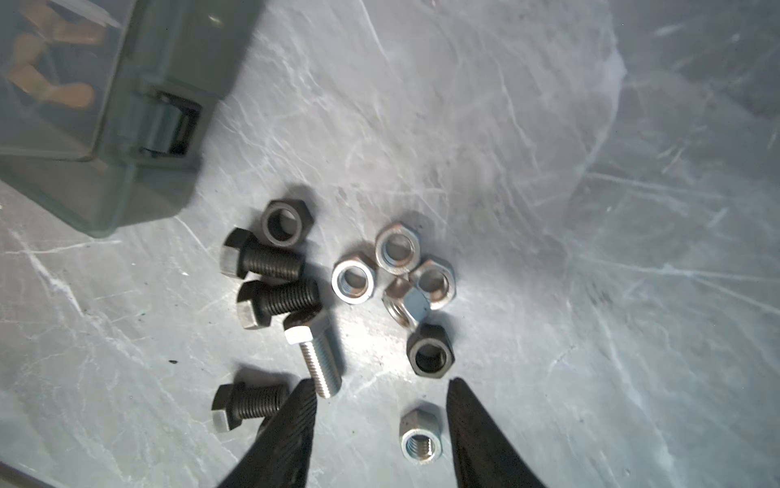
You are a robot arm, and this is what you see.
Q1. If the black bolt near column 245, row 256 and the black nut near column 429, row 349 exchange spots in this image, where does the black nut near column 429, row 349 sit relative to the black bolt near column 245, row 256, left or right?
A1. Left.

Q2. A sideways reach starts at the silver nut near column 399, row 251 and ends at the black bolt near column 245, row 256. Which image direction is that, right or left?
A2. Left.

